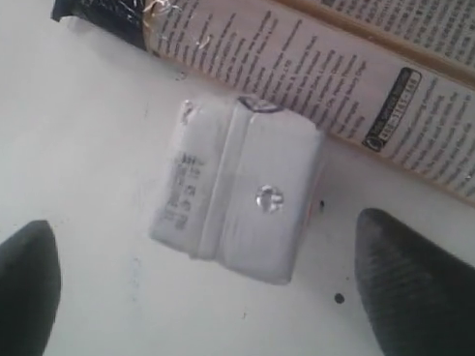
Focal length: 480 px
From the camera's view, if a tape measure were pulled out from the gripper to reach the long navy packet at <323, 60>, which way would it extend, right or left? Right
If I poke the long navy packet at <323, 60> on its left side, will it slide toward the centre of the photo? No
